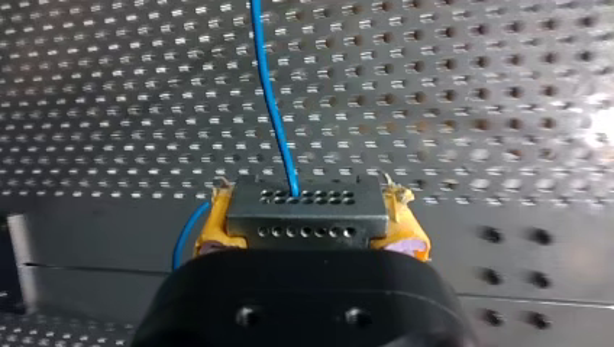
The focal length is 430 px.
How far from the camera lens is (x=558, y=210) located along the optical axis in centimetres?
30.1

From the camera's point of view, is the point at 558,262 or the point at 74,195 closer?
the point at 558,262

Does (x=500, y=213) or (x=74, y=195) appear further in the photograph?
(x=74, y=195)

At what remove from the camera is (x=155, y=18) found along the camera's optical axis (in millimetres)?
354

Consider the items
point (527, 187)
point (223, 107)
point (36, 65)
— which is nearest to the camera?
point (527, 187)

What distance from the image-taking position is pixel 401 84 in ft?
1.03

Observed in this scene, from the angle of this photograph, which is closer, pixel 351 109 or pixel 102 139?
pixel 351 109

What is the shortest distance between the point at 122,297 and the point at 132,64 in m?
0.21

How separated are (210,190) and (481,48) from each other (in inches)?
9.24

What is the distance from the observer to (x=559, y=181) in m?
0.30

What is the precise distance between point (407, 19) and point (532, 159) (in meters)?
0.13

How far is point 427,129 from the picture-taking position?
0.31 metres

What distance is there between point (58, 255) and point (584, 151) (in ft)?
1.50

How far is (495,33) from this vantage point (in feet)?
0.95

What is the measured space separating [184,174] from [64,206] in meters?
0.13

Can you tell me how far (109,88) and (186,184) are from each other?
105mm

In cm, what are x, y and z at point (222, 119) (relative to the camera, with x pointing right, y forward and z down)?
(-7.1, 35.6, -5.4)

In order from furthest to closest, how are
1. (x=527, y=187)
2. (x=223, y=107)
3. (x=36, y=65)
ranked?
(x=36, y=65) > (x=223, y=107) > (x=527, y=187)

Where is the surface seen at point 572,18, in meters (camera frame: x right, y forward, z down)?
(0.168, 0.278, -0.107)

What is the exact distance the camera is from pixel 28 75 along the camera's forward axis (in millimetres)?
399

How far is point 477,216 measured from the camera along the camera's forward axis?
31.6 cm

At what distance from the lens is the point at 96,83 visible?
38.0cm

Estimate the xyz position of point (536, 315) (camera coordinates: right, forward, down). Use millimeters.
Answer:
(165, 317, 94)
